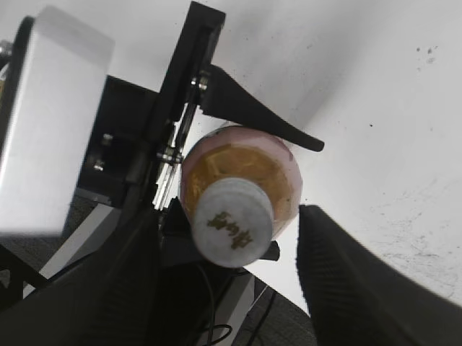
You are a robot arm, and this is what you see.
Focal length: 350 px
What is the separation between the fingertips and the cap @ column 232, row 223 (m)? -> 0.005
